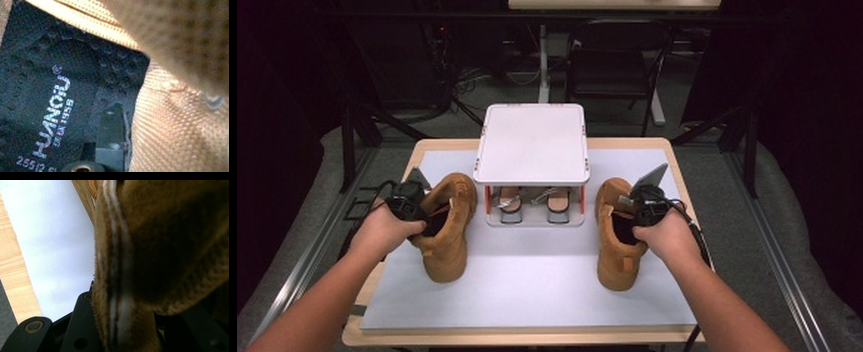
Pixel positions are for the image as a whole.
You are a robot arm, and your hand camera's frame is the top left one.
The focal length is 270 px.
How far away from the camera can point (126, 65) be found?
0.124 metres

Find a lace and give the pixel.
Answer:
(59, 1)

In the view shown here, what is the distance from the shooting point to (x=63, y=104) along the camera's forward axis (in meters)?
0.128

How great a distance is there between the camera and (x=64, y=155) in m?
0.122

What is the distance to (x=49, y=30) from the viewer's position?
120 mm

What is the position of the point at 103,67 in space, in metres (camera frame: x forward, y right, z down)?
(0.129, -0.005, -0.009)

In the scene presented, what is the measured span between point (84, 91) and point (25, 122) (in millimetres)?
31

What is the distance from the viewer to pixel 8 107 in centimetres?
11.9

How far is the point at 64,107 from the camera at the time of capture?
127 mm

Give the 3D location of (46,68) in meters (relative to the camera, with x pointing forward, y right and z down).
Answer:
(0.123, -0.030, -0.008)

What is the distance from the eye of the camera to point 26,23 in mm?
116

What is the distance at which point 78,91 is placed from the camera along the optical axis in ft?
0.428

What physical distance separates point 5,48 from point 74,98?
37mm

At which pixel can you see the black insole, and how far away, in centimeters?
[41,116], 12.9 centimeters
